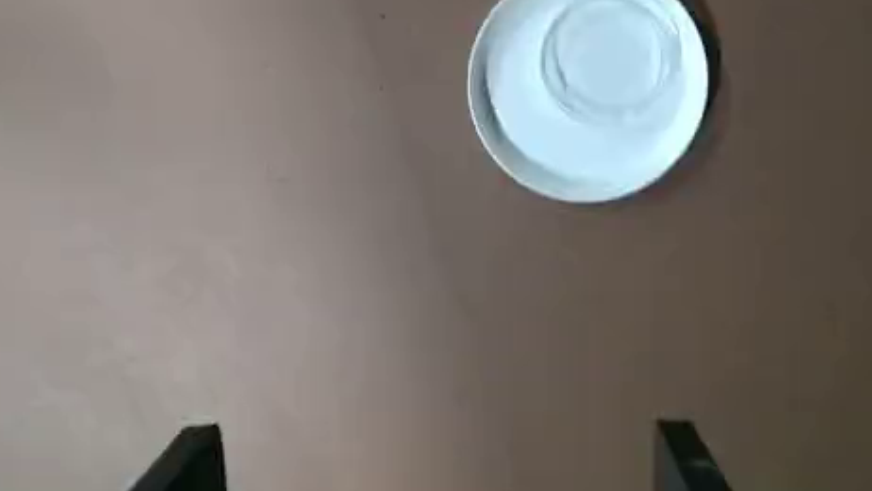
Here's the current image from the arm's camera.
Q: The ringed dish @ <589, 80>: lateral and vertical shift needed to align the TCP? Round it.
A: Right by 9 centimetres, up by 8 centimetres
Q: how far forward must the claw go to be level with the ringed dish @ <589, 80>
Round it.
A: 43 centimetres
